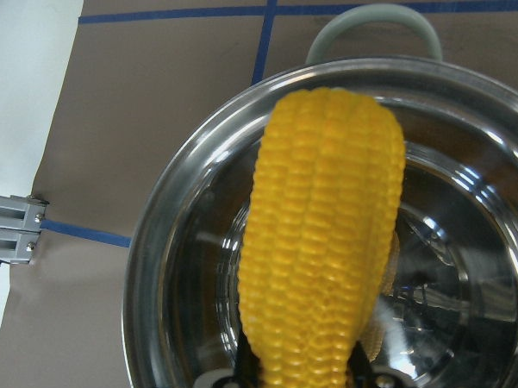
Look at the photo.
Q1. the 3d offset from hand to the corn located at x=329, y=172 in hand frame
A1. Your fingertips get to the corn located at x=329, y=172 if you move the hand 0.011 m right, 0.072 m up and 0.012 m back.

